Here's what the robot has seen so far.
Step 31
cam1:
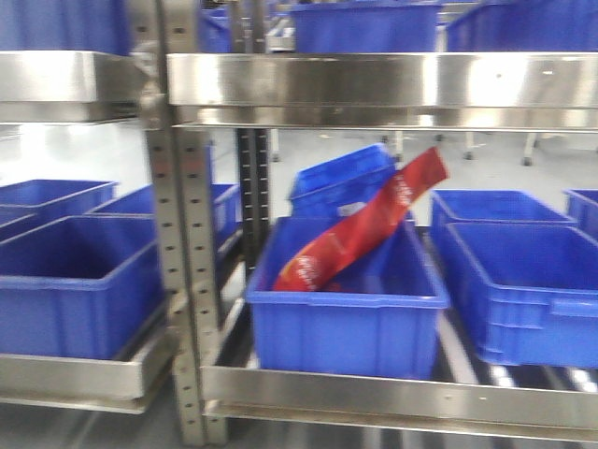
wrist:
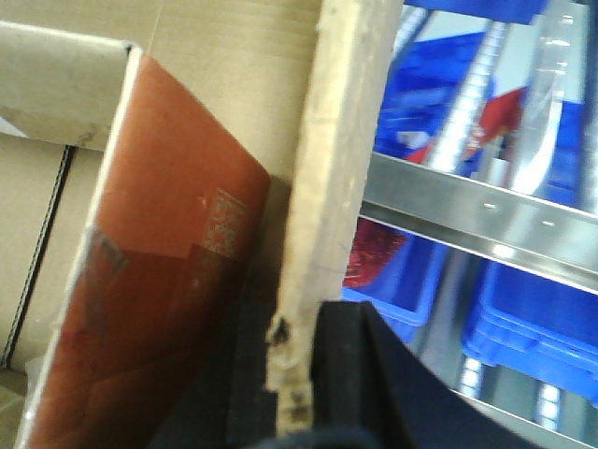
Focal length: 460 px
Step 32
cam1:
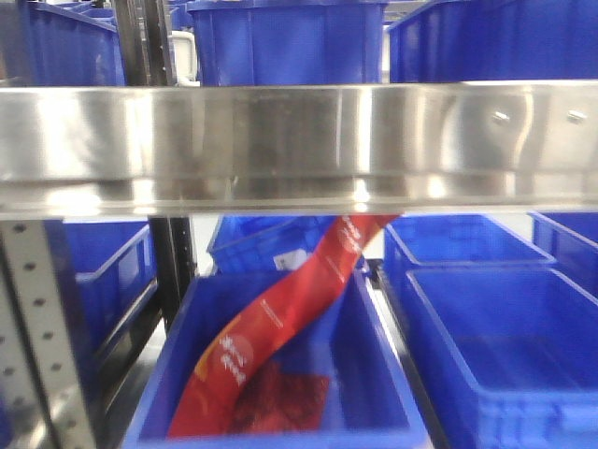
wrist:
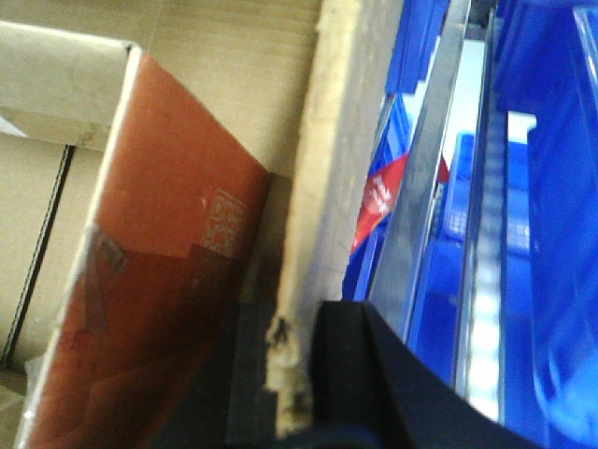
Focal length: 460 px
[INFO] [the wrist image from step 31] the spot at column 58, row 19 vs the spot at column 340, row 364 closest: spot at column 340, row 364
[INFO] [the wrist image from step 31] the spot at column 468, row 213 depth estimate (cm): 46.4
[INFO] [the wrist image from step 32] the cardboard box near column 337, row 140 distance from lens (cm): 8.9
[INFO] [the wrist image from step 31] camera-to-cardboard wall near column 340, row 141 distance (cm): 8.8
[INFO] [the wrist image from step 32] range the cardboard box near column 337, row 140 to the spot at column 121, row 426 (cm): 10.9
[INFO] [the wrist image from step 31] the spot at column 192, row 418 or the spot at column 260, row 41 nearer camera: spot at column 192, row 418
